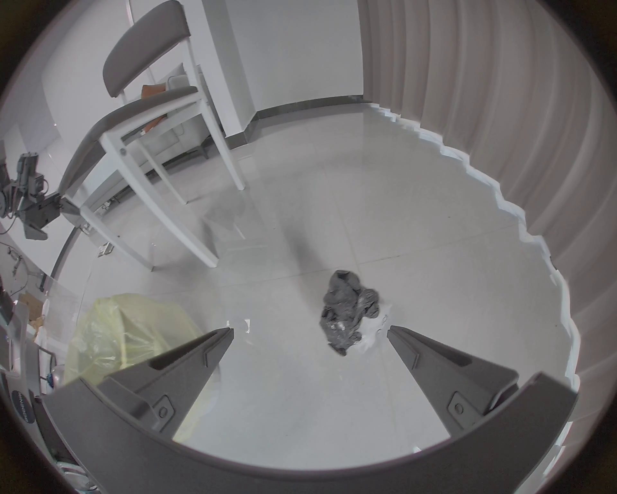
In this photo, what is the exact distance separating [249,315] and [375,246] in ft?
0.999

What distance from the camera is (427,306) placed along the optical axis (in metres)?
0.239

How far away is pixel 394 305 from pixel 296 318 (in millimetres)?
179

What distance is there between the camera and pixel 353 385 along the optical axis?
0.203 metres

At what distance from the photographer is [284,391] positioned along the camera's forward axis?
0.219 metres

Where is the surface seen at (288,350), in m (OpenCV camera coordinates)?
(-0.035, 0.180, 0.262)

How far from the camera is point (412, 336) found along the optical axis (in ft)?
0.219

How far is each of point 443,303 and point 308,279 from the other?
262mm

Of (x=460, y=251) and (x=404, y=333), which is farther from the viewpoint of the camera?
(x=460, y=251)

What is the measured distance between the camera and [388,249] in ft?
1.077

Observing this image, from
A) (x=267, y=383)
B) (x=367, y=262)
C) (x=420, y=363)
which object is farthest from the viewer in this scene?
(x=367, y=262)

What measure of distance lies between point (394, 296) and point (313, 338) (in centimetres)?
16.0

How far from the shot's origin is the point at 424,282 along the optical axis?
0.872ft

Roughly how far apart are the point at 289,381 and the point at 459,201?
0.570 metres

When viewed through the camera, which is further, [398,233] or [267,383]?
[398,233]

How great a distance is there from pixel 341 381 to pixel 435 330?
0.173 metres

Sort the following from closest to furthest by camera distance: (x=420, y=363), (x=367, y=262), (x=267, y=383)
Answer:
(x=420, y=363) → (x=267, y=383) → (x=367, y=262)

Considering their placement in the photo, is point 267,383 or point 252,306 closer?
point 267,383

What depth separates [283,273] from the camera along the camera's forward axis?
0.364 meters

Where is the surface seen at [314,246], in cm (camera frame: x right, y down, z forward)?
(1.5, -0.1, 38.5)

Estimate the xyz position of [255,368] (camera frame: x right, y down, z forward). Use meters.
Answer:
(-0.095, 0.219, 0.254)

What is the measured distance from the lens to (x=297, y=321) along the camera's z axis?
0.956ft

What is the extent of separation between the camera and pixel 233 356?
0.275m
